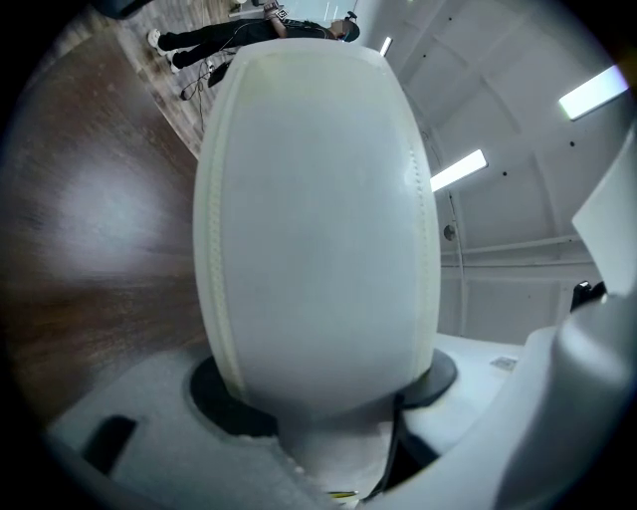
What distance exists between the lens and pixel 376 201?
66 millimetres

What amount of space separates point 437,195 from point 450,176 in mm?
1217

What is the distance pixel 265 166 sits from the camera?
60 millimetres

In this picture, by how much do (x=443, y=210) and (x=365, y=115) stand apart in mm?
3295

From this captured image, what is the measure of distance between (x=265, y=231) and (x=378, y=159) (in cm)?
6.4

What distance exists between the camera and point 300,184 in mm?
62

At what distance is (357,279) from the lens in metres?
0.066

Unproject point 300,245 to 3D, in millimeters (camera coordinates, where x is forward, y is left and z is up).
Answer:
(63, 9, 3)

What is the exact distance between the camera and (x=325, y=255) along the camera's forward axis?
64 mm

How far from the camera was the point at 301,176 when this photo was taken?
62 mm

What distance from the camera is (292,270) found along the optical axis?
2.47 inches

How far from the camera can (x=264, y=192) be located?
0.060 m

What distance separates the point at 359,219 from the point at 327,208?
0.59 inches

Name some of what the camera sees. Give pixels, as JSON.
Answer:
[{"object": "board", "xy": [487, 356]}]

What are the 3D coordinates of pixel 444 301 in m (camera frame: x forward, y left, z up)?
(2.326, -2.353, -0.928)
